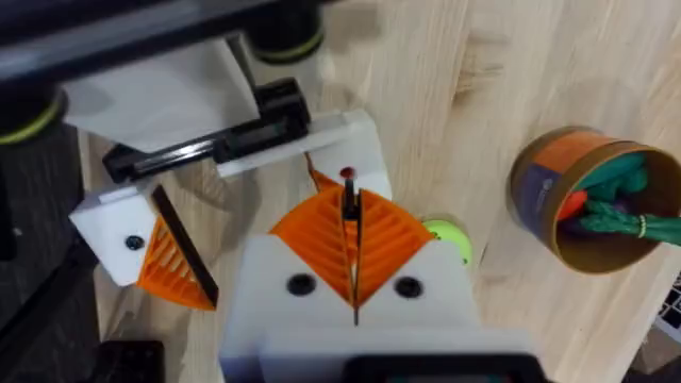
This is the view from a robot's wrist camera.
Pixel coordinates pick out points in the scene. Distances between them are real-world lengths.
distance from pixel (116, 315) to pixel (623, 290)	26 inches
pixel (527, 328)/pixel (62, 175) closer to camera	pixel (527, 328)
depth at pixel (116, 315)	17 inches
pixel (130, 326) depth from viewpoint	18 inches
